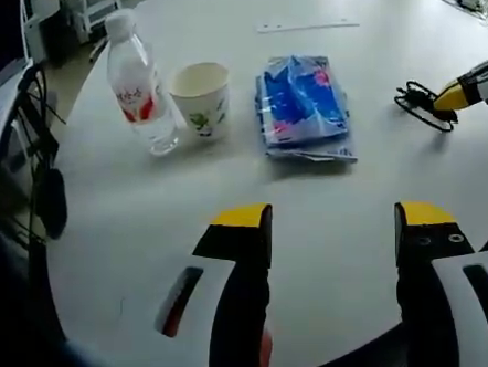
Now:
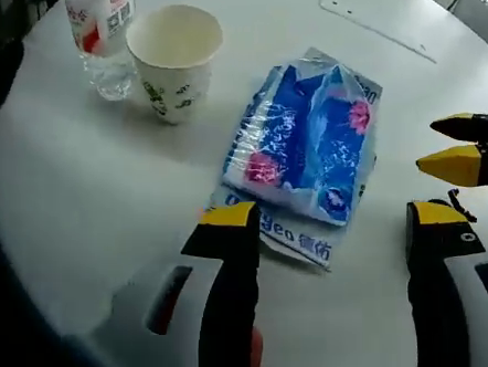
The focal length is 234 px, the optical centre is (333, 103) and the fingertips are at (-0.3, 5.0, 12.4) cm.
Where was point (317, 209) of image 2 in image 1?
[326, 129]
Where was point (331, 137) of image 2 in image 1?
[312, 95]
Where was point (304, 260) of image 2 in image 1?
[336, 160]
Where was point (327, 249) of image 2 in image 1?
[348, 151]
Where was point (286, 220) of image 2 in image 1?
[313, 147]
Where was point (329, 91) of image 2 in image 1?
[295, 72]
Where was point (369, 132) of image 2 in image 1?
[333, 83]
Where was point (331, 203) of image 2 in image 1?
[333, 125]
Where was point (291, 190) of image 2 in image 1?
[306, 129]
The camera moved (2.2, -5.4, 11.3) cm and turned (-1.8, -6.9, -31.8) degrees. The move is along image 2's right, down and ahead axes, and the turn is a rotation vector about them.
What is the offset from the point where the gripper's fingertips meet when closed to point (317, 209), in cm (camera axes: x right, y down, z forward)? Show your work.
Match in image 1: (326, 129)
Lens distortion: too large to triangulate
Depth by eye ≈ 15.0 cm
Right of the camera ≈ -1.1 cm
Down from the camera ≈ 7.3 cm
From the fingertips = (right, down, depth) − fingertips = (-1.1, 7.3, 15.0) − (-0.3, 5.0, 12.4) = (-0.8, 2.3, 2.6) cm
Between the fingers? no
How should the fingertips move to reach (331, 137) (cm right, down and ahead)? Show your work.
Match in image 1: (312, 95)
Lens distortion: small
Corrected for the turn = (312, 95) rotated by (1.8, 6.9, 31.8) degrees = (348, 86)
Disparity in y = 86 − 137 = -51 px
Pixels from centre = 86 − 103 = -17 px
Depth = (focal length × move down − pixels from centre × move ahead) ÷ disparity = (234 × (-5.4) − (-17) × 11.3) ÷ (-51) = (-1263.6 − (-192.1)) ÷ (-51) = -1071.5 ÷ (-51) = 21.0 cm
Right of the camera = (x − centre x) × depth ÷ focal length = (331 − 333) × 21.0 ÷ 234 = -0.2 cm
Down from the camera = (y − centre y) × depth ÷ focal length = (137 − 103) × 21.0 ÷ 234 = 3.1 cm
From the fingertips = (right, down, depth) − fingertips = (-0.2, 3.1, 21.0) − (-0.3, 5.0, 12.4) = (0.1, -1.9, 8.6) cm
Between the fingers? no
